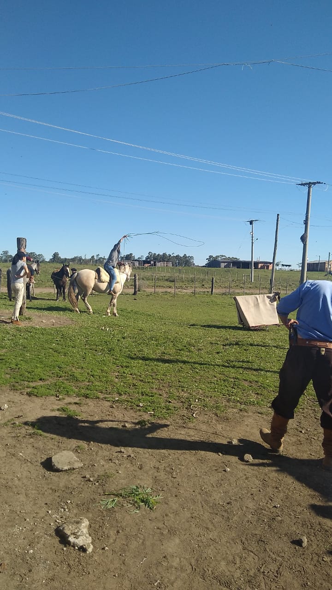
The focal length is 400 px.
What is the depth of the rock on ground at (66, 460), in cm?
474.6
